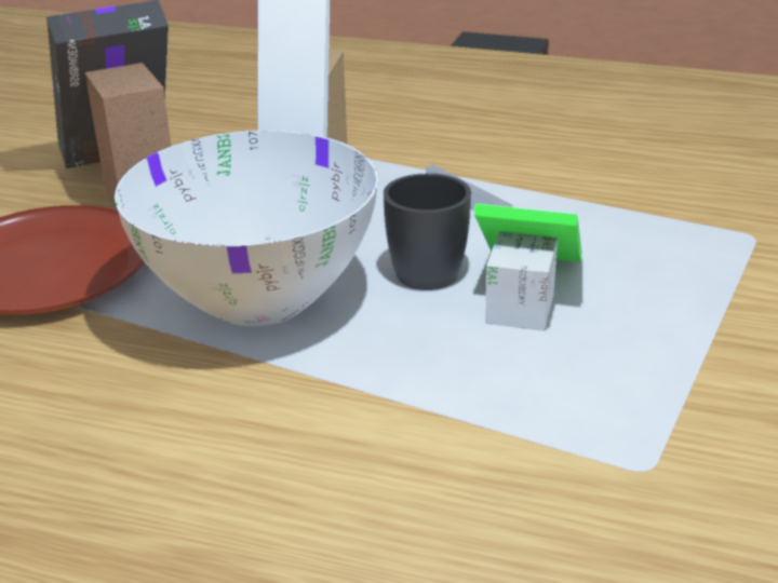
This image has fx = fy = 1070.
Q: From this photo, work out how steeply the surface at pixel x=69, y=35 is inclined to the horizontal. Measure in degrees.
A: approx. 33°
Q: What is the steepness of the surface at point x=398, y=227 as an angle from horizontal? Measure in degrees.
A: approx. 88°
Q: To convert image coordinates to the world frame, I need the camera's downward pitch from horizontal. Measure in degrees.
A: approx. 32°
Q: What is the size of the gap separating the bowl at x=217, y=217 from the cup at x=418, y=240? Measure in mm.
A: approx. 12 millimetres
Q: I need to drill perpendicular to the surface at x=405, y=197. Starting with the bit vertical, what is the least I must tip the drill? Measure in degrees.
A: approx. 88°
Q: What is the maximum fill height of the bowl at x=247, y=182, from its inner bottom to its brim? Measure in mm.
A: approx. 95 millimetres
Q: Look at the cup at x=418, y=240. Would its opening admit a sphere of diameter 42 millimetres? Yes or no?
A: yes
